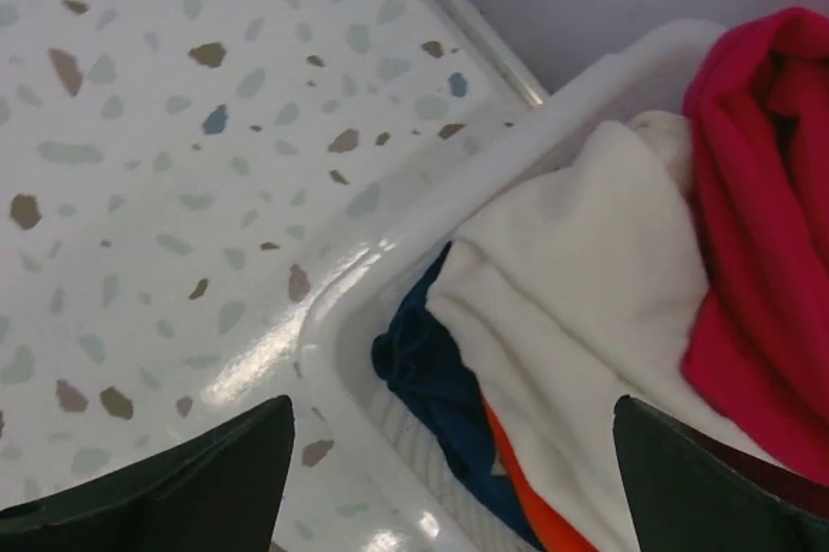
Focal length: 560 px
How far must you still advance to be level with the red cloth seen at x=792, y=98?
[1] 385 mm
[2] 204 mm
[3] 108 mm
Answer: [3] 108 mm
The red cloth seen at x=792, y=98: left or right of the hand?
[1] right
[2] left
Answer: [1] right
